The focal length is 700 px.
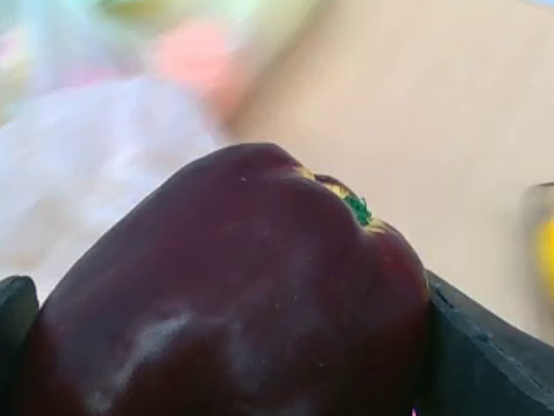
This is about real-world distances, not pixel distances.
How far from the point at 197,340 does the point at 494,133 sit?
0.43 m

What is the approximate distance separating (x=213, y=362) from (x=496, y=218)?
39.1cm

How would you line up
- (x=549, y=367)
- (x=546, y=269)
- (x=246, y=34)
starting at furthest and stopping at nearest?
(x=246, y=34) → (x=546, y=269) → (x=549, y=367)

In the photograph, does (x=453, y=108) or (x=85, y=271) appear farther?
(x=453, y=108)

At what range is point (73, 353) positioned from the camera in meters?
0.10

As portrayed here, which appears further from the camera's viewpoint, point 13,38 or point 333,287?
point 13,38

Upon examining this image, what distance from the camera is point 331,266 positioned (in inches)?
4.32

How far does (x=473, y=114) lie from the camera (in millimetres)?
497

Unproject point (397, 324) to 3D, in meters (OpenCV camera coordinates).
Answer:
(0.020, 0.019, 0.116)

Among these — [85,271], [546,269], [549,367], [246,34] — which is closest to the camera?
[549,367]

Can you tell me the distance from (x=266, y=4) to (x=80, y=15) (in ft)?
0.42

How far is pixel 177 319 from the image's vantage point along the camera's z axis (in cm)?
10.0

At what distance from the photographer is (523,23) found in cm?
52.4

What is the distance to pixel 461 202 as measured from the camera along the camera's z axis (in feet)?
1.54

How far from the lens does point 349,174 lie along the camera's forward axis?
49.4cm

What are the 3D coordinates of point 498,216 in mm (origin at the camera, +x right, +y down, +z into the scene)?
(142, 6, 459)

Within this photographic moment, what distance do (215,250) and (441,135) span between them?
16.18 inches

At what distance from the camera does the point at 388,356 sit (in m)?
0.11

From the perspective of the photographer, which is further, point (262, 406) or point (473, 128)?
point (473, 128)

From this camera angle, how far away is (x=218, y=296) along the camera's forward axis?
0.333ft

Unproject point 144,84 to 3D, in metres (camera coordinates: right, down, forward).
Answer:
(-0.089, -0.083, 0.464)

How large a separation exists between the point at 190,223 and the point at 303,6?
43.3cm

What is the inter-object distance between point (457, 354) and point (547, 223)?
12.62 inches
